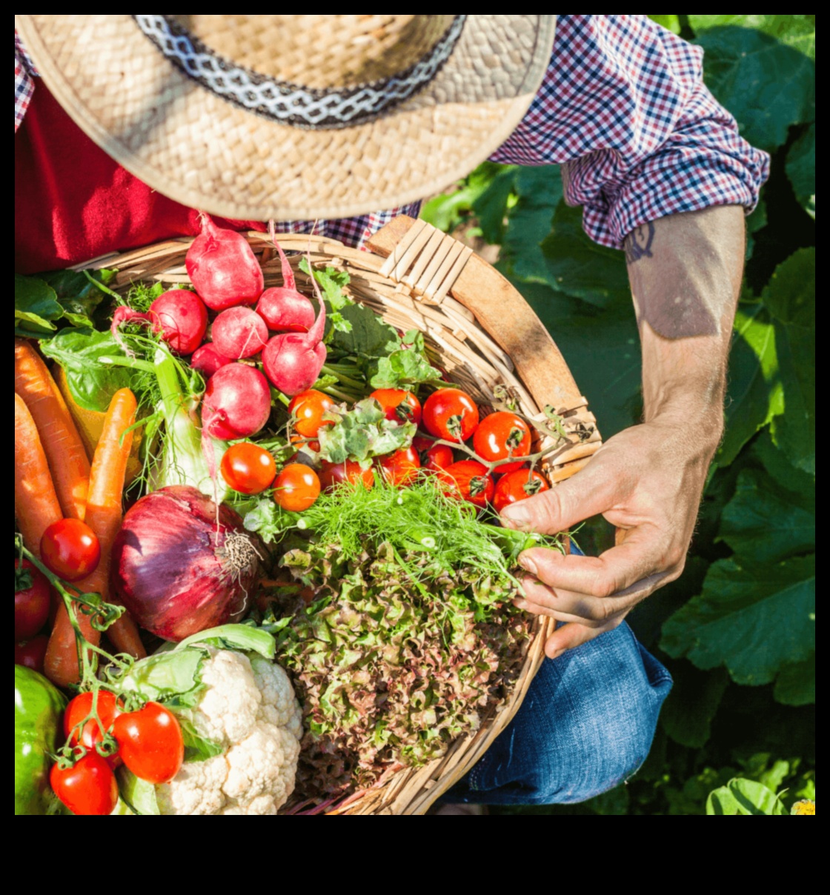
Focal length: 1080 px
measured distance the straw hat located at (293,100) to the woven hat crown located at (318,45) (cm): 3
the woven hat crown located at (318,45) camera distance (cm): 57
